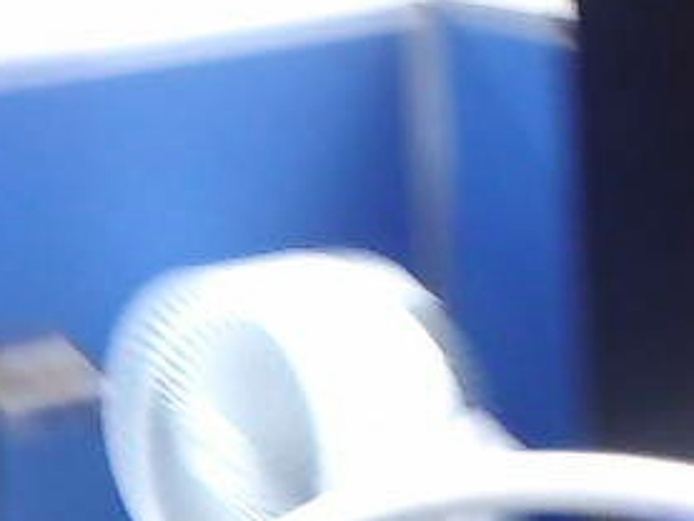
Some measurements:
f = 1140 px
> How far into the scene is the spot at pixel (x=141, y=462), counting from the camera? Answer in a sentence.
The z-distance from the camera to the spot at pixel (x=141, y=462) is 70.5 centimetres.
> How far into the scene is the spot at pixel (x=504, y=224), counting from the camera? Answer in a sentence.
The z-distance from the camera to the spot at pixel (x=504, y=224) is 78.6 centimetres.
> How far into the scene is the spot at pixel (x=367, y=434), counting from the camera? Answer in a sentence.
The z-distance from the camera to the spot at pixel (x=367, y=434) is 62.0 centimetres.
